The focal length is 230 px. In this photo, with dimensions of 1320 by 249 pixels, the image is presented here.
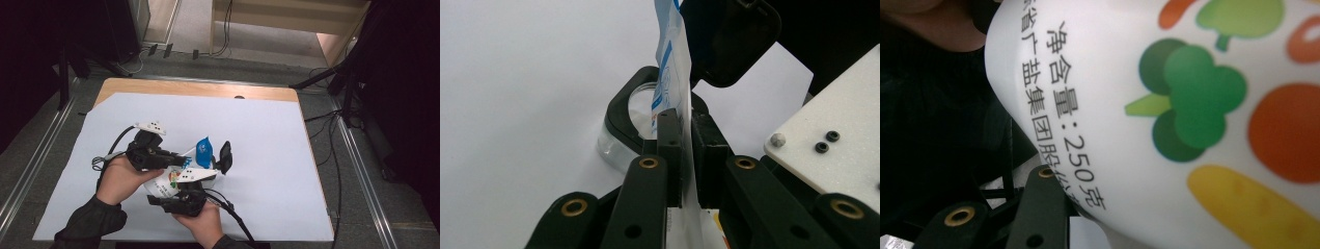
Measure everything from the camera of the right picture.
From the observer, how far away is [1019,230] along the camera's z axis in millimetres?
63

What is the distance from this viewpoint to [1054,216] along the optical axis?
0.229 ft

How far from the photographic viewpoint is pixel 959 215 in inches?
2.76
